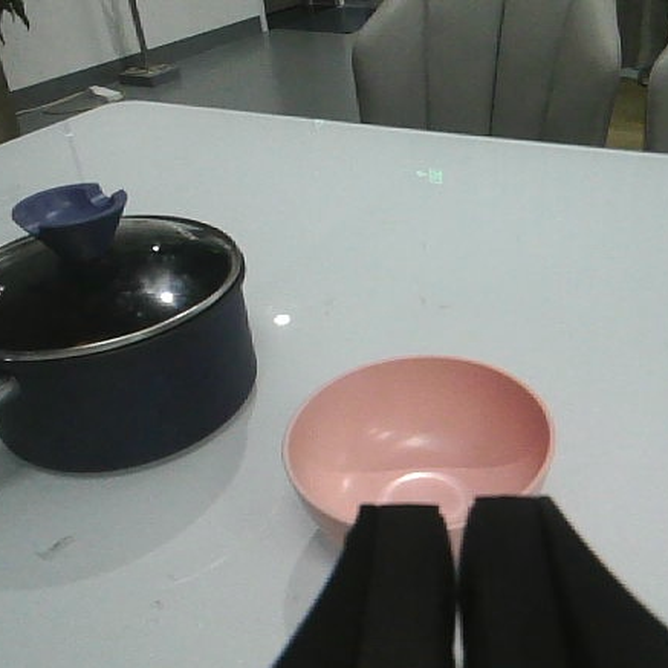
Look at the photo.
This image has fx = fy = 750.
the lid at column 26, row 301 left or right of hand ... left
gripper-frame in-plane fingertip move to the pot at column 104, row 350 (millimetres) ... left 176; down 67
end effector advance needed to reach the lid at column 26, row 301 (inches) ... 12.1
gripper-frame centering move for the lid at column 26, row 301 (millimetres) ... left 236; down 53
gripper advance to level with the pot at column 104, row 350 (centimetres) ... 26.6
